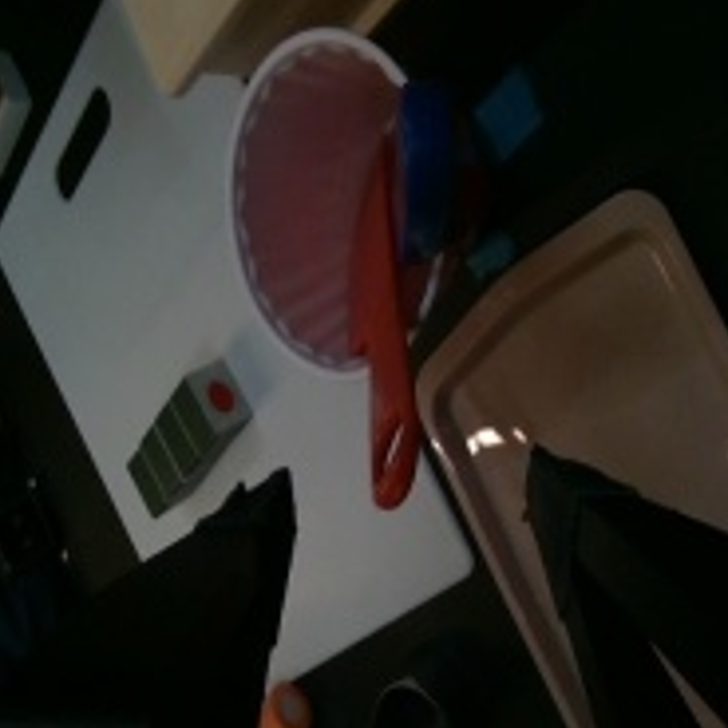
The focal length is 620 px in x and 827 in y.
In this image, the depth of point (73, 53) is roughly 45.4 centimetres.
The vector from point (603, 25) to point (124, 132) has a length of 31.6 centimetres.
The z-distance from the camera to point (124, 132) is 44.1 centimetres.
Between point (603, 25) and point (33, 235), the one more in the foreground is point (603, 25).
